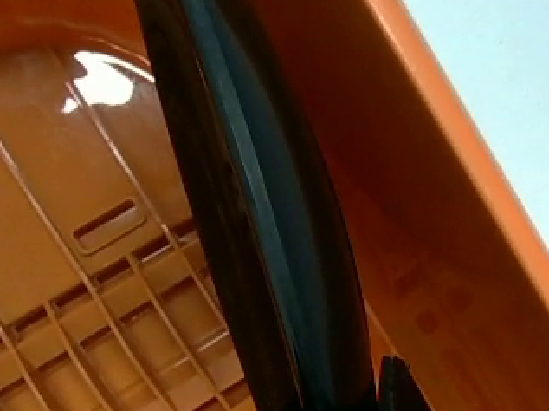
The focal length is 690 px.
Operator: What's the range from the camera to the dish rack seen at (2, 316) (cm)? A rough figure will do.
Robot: approx. 24 cm
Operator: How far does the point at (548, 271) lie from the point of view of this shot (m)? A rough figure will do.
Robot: approx. 0.10 m
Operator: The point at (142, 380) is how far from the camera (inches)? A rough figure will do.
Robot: approx. 9 in
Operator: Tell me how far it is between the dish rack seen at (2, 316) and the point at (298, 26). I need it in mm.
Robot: approx. 152 mm
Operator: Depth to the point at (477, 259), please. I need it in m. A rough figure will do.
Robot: approx. 0.12 m
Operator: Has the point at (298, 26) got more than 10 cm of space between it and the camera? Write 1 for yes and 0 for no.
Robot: 1
